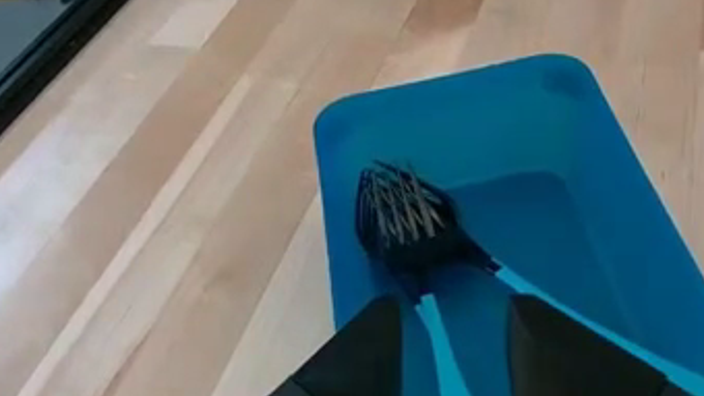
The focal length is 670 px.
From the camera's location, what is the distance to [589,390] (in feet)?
0.23

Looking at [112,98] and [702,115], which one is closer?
[702,115]

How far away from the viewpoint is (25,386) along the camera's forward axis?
323 millimetres

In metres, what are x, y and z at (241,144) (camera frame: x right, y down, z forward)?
(-0.066, -0.032, 0.408)

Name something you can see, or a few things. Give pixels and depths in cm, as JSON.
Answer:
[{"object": "dark-headed fork", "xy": [404, 212], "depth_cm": 31.4}, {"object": "blue bin", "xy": [630, 272], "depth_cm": 27.9}]

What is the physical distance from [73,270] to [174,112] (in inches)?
4.92

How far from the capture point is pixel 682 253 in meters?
0.23

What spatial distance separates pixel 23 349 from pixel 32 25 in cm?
235.5

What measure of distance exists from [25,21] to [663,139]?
8.265 ft

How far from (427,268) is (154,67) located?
0.911ft

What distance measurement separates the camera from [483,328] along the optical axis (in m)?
0.29

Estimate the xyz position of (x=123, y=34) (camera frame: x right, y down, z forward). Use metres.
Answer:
(-0.173, -0.124, 0.520)

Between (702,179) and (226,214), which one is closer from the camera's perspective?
(702,179)

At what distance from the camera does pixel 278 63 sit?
457mm

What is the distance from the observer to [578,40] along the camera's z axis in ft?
1.35

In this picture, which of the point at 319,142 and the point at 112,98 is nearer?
the point at 319,142

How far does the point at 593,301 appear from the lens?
0.950 ft

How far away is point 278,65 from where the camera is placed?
0.46 metres
